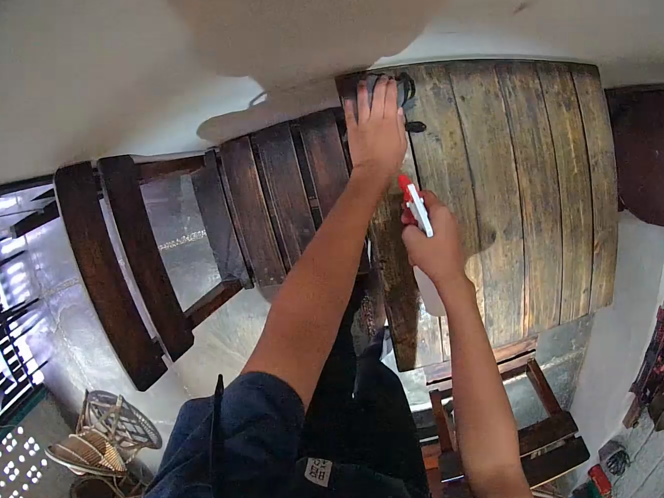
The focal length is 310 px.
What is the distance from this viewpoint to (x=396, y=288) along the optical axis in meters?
0.564

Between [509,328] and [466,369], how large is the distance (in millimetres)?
369

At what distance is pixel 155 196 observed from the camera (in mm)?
1230

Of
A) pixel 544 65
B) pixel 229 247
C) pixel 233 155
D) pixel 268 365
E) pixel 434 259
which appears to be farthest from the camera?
pixel 229 247

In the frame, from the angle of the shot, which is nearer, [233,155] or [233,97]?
[233,97]

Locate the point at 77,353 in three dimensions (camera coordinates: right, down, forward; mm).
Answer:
(-2033, 796, 1689)

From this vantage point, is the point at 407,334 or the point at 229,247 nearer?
the point at 407,334

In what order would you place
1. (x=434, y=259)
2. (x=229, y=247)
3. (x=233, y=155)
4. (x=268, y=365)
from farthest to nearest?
(x=229, y=247) > (x=233, y=155) > (x=434, y=259) > (x=268, y=365)

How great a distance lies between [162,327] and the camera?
58.3cm

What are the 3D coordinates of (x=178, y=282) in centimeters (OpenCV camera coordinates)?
(-75.1, 16.1, 136.1)

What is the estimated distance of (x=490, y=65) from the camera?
435 millimetres

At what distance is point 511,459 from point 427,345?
0.359m

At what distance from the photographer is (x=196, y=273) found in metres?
1.348

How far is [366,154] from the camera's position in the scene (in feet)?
1.419

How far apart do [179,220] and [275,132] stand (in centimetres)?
76.6

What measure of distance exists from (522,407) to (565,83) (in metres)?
1.866

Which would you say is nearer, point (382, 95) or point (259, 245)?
point (382, 95)

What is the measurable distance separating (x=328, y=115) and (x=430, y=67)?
0.352m

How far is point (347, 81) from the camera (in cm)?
46.3

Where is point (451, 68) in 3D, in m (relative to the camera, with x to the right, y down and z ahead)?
(0.206, -0.322, 0.442)

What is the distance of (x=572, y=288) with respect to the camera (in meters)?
0.544

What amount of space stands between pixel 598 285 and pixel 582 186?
0.862 feet

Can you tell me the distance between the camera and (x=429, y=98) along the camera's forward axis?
18.34 inches
